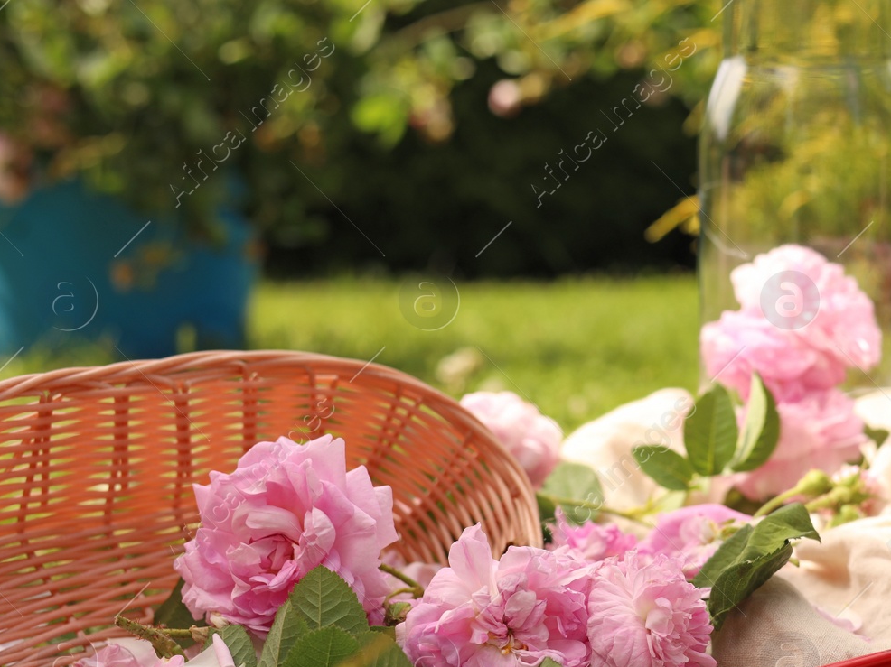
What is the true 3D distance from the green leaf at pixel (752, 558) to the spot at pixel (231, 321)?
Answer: 98.1 cm
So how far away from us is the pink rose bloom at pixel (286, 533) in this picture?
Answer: 65.9 cm
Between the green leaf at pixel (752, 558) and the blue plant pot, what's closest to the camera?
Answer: the green leaf
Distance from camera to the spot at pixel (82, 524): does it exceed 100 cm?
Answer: no
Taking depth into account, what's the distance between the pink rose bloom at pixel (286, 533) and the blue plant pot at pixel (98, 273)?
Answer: 92.9 cm
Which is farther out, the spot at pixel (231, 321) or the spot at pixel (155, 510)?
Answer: the spot at pixel (231, 321)
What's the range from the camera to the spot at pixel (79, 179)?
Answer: 150.8 cm
